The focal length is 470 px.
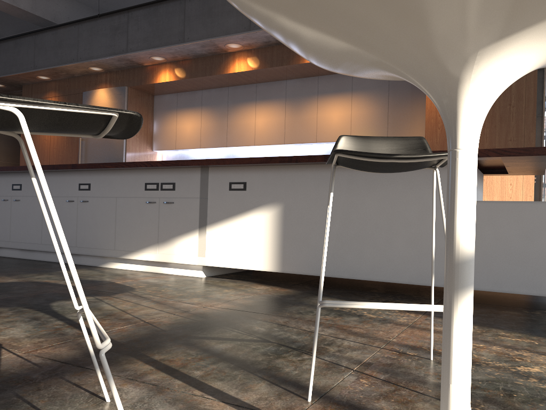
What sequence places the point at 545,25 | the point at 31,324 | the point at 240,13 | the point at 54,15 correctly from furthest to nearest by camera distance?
the point at 54,15 → the point at 240,13 → the point at 31,324 → the point at 545,25

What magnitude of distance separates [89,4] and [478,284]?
25.5ft

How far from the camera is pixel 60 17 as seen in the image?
7505mm

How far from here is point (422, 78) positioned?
84cm

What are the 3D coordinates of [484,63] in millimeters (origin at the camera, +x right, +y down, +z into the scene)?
(312, -246, 767)

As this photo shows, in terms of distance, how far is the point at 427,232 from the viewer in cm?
305

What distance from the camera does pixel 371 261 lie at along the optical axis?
127 inches

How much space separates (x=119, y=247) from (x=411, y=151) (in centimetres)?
331

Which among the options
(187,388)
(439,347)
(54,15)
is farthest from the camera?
(54,15)

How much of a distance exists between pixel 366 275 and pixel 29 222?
365cm

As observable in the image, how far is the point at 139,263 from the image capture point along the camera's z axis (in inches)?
167

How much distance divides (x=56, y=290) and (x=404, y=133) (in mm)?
4260

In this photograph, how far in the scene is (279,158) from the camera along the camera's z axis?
3.42 metres

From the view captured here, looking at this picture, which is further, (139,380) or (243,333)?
(243,333)

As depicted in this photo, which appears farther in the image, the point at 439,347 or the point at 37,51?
the point at 37,51

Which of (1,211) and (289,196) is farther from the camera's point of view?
(1,211)

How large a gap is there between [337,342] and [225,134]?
545cm

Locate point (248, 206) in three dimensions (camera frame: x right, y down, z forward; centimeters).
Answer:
(-35, -7, 368)

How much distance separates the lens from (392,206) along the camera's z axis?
3159 mm

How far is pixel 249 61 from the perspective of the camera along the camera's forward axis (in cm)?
621

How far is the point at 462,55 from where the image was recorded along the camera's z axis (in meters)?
0.76

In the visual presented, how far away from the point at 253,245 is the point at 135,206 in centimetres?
128

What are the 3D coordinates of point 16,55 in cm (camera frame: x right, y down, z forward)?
(-448, -258, 765)
